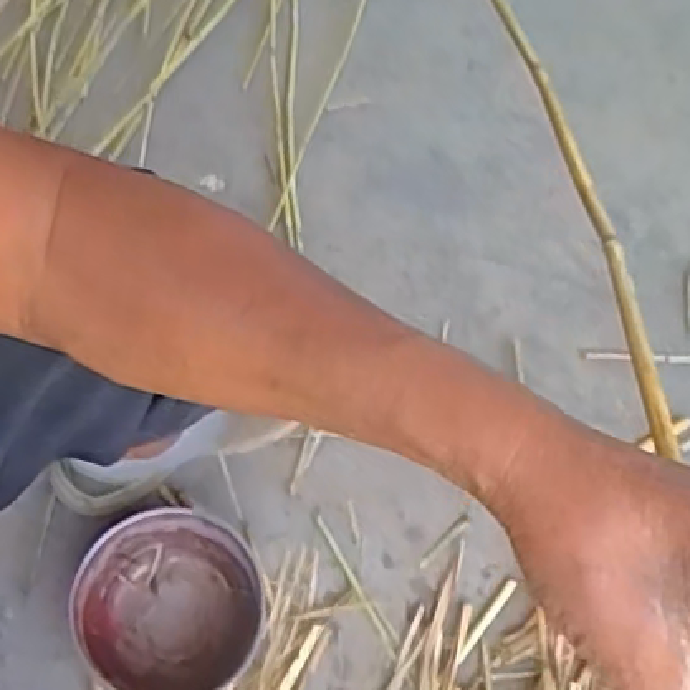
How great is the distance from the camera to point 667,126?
114.6 centimetres

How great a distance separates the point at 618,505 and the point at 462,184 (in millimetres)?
836

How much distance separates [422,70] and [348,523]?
0.594 m

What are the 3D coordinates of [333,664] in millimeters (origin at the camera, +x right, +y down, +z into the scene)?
(-11, 284, 828)

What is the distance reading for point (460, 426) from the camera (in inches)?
12.11

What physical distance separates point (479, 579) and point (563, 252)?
0.391 meters

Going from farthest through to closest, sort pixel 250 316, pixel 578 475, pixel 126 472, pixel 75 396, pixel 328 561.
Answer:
1. pixel 328 561
2. pixel 126 472
3. pixel 75 396
4. pixel 250 316
5. pixel 578 475

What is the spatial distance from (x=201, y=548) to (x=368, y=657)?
0.179m

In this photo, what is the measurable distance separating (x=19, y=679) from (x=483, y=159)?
0.747 metres

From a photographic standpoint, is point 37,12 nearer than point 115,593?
No

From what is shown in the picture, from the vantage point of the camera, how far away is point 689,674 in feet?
0.968

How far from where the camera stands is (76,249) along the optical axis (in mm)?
356

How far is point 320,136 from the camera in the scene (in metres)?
1.099

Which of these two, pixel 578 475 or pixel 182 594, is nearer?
pixel 578 475

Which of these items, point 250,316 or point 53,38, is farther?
point 53,38

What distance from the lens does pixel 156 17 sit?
1219mm

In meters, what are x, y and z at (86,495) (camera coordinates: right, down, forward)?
(-0.237, 0.138, 0.830)

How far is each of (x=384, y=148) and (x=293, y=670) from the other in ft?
2.011

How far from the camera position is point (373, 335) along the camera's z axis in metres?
0.330

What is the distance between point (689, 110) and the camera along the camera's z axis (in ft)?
3.758

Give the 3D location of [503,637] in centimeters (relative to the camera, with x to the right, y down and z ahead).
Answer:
(14.0, 26.1, 84.3)

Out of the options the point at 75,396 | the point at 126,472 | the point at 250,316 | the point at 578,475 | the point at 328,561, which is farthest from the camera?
the point at 328,561

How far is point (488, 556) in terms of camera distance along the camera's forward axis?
87.4 cm
